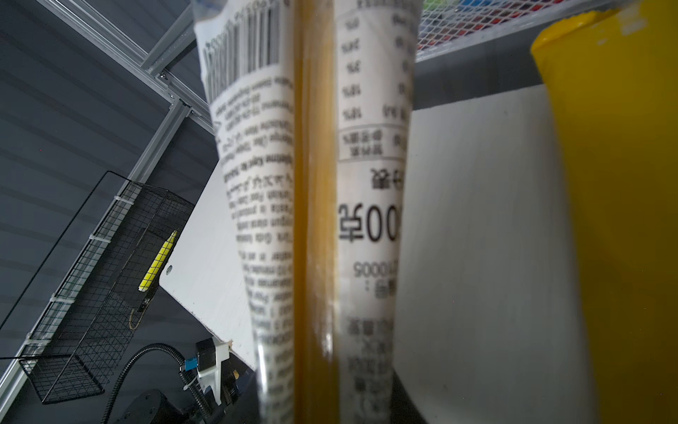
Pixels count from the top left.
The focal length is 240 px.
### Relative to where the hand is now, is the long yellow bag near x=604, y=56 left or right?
right

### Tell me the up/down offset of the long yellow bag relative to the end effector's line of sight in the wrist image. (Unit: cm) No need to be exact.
up by 10 cm

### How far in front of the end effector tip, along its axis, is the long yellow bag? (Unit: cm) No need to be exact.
4 cm

